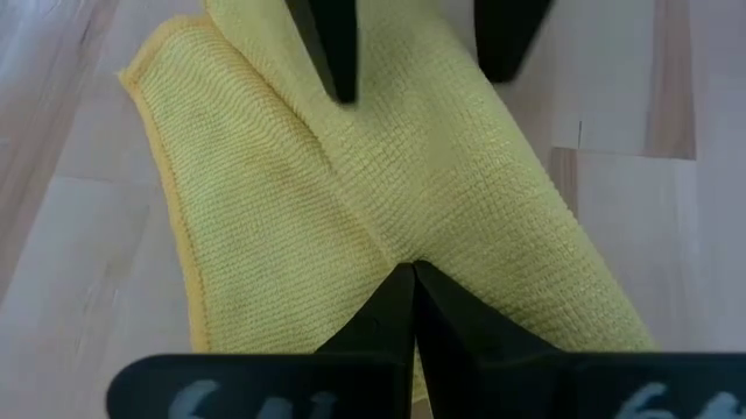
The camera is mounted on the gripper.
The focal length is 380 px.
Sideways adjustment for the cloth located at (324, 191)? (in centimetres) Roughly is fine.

3 centimetres to the left

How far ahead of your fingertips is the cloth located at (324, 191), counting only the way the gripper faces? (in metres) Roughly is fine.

0.02 metres

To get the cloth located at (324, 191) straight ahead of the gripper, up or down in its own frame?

up

